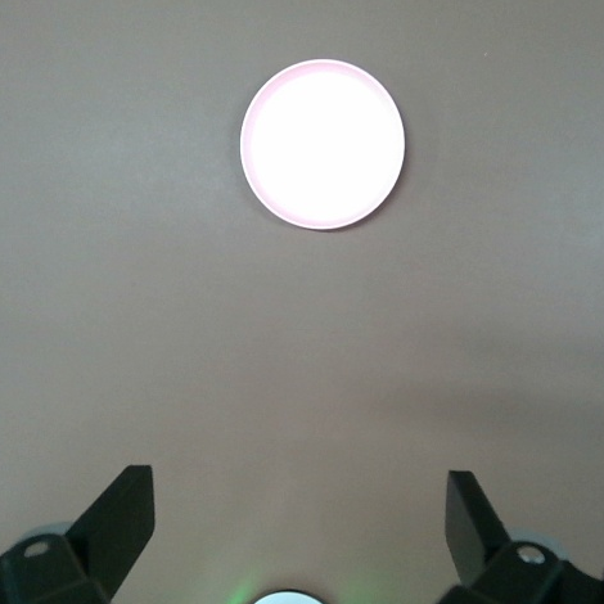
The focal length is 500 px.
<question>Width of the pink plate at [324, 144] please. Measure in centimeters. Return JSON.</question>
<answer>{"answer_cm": 19.7}</answer>
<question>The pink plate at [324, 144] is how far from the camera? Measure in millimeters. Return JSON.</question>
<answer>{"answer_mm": 613}</answer>
